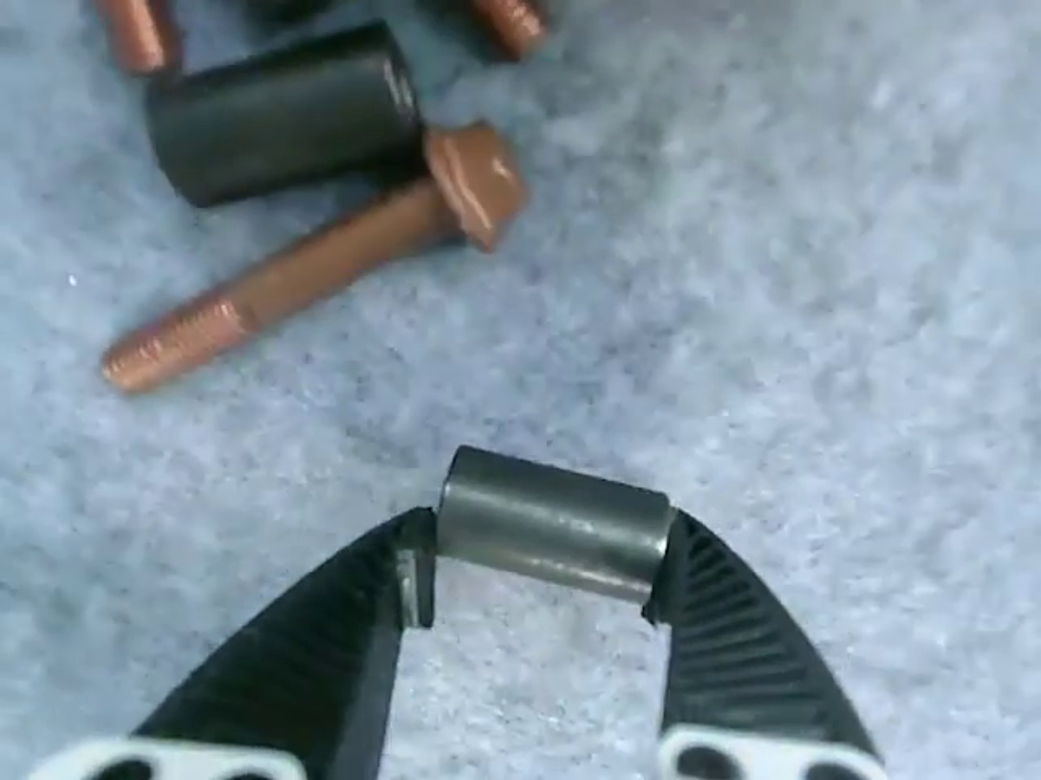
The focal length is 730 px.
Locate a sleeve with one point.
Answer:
(553, 524)
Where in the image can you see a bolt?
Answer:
(311, 268)
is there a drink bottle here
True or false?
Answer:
false
